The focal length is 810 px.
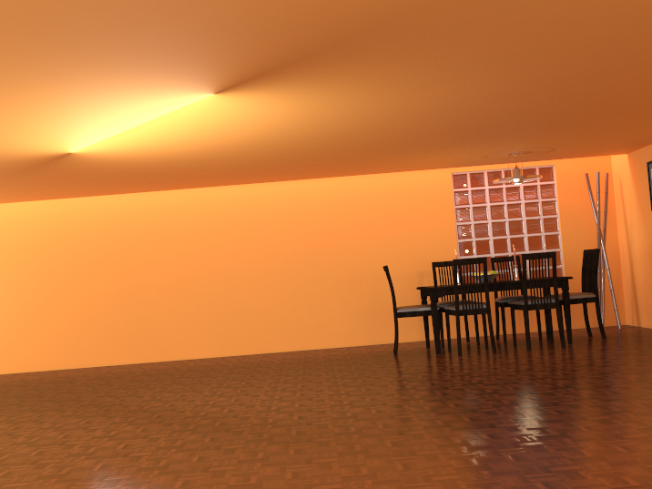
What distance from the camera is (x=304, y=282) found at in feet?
27.4

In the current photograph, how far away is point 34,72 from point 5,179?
324 centimetres

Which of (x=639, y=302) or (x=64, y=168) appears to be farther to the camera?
(x=639, y=302)

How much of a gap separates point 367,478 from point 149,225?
587 cm

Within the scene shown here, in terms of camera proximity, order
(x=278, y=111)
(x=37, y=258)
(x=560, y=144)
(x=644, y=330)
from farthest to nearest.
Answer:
(x=37, y=258)
(x=644, y=330)
(x=560, y=144)
(x=278, y=111)

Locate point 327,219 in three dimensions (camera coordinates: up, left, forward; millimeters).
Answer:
(265, -13, 8394)

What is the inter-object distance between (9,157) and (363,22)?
326cm

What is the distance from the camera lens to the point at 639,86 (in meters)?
4.83

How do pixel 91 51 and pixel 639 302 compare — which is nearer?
pixel 91 51

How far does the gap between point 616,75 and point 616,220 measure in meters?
4.30

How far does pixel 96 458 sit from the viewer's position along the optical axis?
3.64 metres

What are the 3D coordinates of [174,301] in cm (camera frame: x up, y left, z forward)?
(-59, 157, 832)

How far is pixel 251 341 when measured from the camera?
8327mm

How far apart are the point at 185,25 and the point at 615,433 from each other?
2370 millimetres

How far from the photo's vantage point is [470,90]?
4540 mm

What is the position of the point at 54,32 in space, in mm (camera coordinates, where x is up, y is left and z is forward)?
(780, 999, 2953)

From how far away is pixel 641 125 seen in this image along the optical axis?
6.29 metres

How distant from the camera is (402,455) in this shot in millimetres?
3244

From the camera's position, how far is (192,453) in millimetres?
3604

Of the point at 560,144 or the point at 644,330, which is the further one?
the point at 644,330

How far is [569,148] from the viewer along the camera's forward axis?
7.32 m

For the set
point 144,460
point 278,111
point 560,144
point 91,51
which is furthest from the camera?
point 560,144

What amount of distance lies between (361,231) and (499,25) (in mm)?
5130
